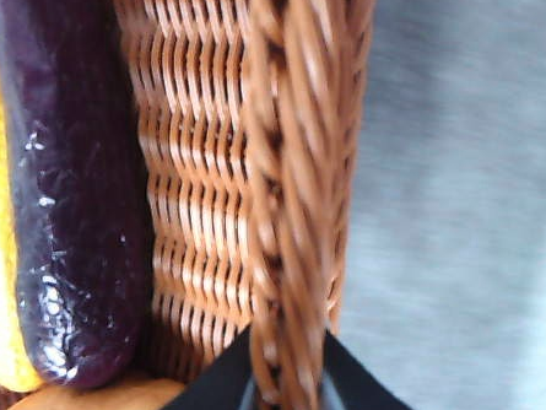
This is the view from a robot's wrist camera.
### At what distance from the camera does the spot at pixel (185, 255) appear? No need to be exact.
0.16m

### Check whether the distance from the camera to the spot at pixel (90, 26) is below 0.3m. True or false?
true

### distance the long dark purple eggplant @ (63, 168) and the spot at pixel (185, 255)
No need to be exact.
0.04m

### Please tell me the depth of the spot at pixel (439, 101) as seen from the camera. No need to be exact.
0.15m

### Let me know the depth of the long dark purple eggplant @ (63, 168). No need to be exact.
0.15m

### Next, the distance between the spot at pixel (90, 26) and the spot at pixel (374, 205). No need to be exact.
0.09m

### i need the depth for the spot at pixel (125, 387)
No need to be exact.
0.17m

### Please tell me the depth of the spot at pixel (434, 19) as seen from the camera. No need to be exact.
0.15m

